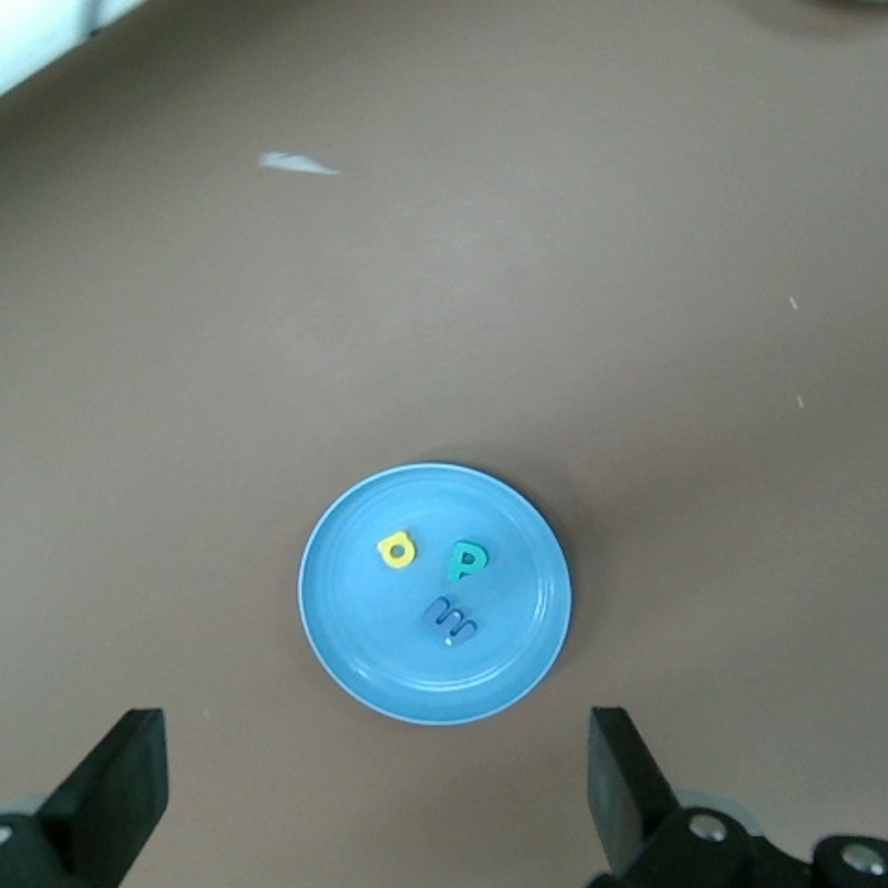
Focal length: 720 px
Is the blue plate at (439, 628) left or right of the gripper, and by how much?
2.0 cm right

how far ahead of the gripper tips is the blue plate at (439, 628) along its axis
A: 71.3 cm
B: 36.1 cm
B

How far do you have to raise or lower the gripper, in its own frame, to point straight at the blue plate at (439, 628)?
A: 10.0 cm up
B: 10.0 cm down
B

